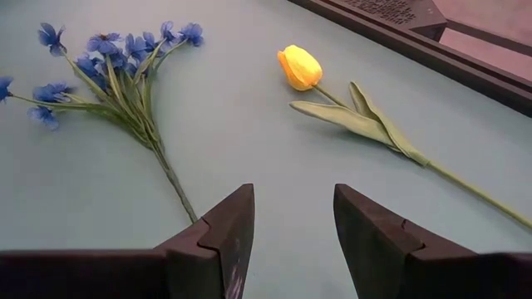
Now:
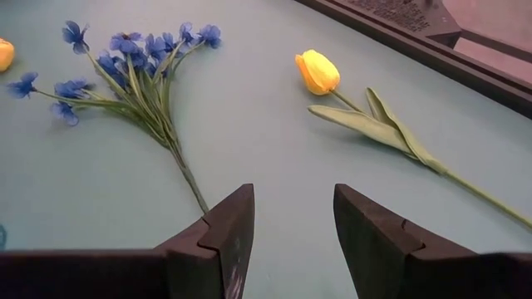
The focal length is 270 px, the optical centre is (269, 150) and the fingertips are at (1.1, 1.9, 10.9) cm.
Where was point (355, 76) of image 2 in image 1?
[338, 71]
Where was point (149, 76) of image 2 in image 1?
[129, 77]
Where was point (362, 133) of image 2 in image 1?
[344, 127]
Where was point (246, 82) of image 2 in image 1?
[229, 80]
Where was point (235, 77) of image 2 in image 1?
[218, 75]
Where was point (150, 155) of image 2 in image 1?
[132, 158]
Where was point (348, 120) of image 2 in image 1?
[330, 114]
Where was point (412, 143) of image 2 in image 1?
[395, 135]
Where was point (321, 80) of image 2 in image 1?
[302, 75]
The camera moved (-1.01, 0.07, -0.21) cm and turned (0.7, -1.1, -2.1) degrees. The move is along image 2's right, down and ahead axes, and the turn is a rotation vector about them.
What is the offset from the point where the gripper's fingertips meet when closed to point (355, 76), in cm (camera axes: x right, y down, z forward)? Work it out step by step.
Match in image 1: (338, 71)
Lens distortion: small
With the camera's turn undone = (338, 71) rotated by (-0.7, 1.1, 2.1) degrees = (346, 77)
Shift in x = 346 - 355 = -9 px, too small to triangulate
Depth: about 28.5 cm
Right of the camera = (x - centre x) * depth / focal length = (355 - 269) * 28.5 / 270 = 9.1 cm
Down from the camera = (y - centre y) * depth / focal length = (76 - 150) * 28.5 / 270 = -7.8 cm
From the fingertips = (right, down, depth) - fingertips = (9.1, -7.8, 28.5) - (1.1, 1.9, 10.9) = (8.0, -9.7, 17.6) cm
Between the fingers? no
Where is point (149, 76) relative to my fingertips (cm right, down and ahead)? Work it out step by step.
Match in image 1: (129, 77)
Lens distortion: small
With the camera's turn undone = (129, 77) rotated by (-0.7, 1.1, 2.1) degrees = (139, 76)
Shift in x = 139 - 149 = -10 px
Pixels from centre = 139 - 269 = -130 px
Depth = (focal length * move right - pixels from centre * move ahead) / shift = (270 * (-1.01) - (-130) * (-0.21)) / (-10) = (-272.7 - 27.3) / (-10) = -300 / (-10) = 30.0 cm
Right of the camera: about -13.5 cm
Down from the camera: about -8.3 cm
From the fingertips = (right, down, depth) - fingertips = (-13.5, -8.3, 30.0) - (1.1, 1.9, 10.9) = (-14.6, -10.2, 19.1) cm
Between the fingers? no
